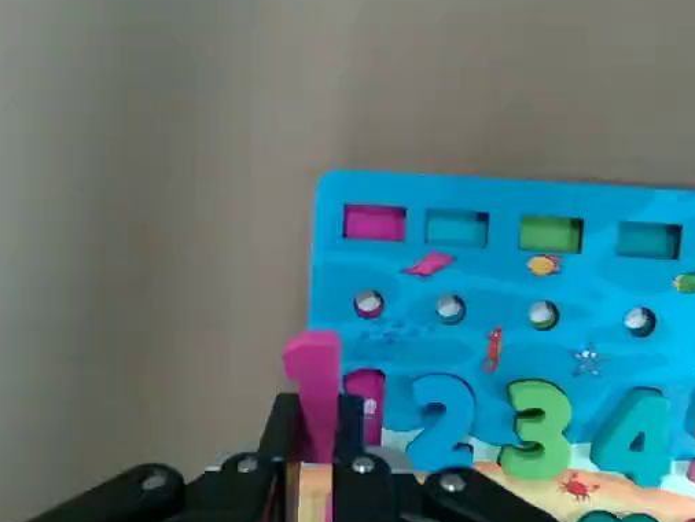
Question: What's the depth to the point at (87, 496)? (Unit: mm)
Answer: 100 millimetres

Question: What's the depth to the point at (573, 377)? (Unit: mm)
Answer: 217 millimetres

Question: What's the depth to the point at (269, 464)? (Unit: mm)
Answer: 114 millimetres

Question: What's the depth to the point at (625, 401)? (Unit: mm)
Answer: 215 millimetres

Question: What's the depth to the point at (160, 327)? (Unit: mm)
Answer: 227 millimetres

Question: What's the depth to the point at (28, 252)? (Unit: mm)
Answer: 227 millimetres

